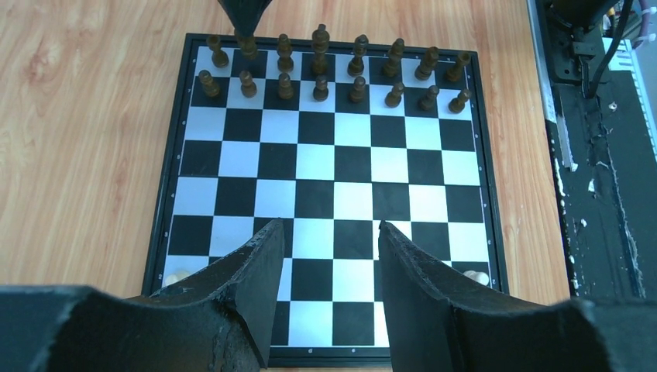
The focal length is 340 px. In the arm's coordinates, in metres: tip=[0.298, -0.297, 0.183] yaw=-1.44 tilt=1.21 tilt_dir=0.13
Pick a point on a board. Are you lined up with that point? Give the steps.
Board: pixel (336, 164)
Spot straight below the gripper: (327, 263)
Gap right in the image ≈ 0.007 m
Gap up in the image ≈ 0.093 m
Image right, in the arm's axes = (cos(yaw), sin(yaw)) = (cos(-1.44), sin(-1.44)) = (0.130, -0.991)
Image up, in the arm's axes = (-sin(yaw), cos(yaw)) = (0.991, 0.130)
Move = gap right · image right + gap up · image up = 0.007 · (0.130, -0.991) + 0.093 · (0.991, 0.130) = (0.093, 0.005) m
Target = tip + move = (0.298, -0.297) + (0.093, 0.005) = (0.391, -0.292) m
Length of the move = √(0.093² + 0.005²) = 0.093 m
Lined up (within 0.02 m)? 0.093 ≥ 0.02, so no
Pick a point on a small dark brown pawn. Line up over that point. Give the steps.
Small dark brown pawn: pixel (393, 98)
Spot straight below the gripper: (327, 263)
Gap right in the image ≈ 0.063 m
Gap up in the image ≈ 0.161 m
Image right, in the arm's axes = (cos(yaw), sin(yaw)) = (cos(-1.44), sin(-1.44)) = (0.130, -0.991)
Image up, in the arm's axes = (-sin(yaw), cos(yaw)) = (0.991, 0.130)
Move = gap right · image right + gap up · image up = 0.063 · (0.130, -0.991) + 0.161 · (0.991, 0.130) = (0.168, -0.042) m
Target = tip + move = (0.298, -0.297) + (0.168, -0.042) = (0.466, -0.339) m
Length of the move = √(0.168² + (-0.042)²) = 0.173 m
Lined up before the move (within 0.02 m)? 0.173 ≥ 0.02, so no
